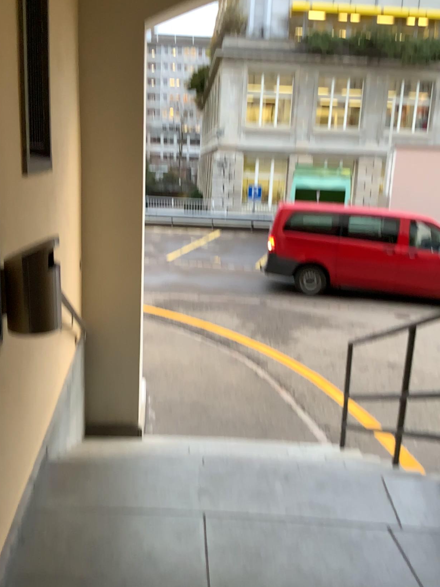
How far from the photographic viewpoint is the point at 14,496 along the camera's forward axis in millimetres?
2103

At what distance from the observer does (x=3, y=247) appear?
6.47ft

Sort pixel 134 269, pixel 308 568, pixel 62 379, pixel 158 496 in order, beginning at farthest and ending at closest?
pixel 134 269
pixel 62 379
pixel 158 496
pixel 308 568

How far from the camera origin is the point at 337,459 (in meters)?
2.78

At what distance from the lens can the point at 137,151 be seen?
4192mm

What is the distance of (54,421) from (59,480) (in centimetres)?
35

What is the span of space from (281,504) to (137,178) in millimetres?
2671

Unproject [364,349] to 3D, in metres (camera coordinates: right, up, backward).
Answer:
(1.02, -0.40, -4.04)

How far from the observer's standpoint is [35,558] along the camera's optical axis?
205 centimetres

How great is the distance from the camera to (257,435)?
14.9 ft

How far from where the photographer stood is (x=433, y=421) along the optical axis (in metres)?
3.05

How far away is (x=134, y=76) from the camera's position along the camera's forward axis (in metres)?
4.05

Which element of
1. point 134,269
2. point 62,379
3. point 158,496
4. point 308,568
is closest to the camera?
point 308,568

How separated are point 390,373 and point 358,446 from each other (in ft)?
1.66

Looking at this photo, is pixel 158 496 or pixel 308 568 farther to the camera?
pixel 158 496

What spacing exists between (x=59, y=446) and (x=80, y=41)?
9.25 feet

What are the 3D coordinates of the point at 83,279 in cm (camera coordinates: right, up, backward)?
(-107, 11, -442)

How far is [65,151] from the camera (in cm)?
320

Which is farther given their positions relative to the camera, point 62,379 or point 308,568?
point 62,379

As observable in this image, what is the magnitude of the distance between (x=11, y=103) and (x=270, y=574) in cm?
190

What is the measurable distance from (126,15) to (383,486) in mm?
3471

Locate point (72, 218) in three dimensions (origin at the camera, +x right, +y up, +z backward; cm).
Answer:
(-93, 47, -354)

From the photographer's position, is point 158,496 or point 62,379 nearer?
point 158,496
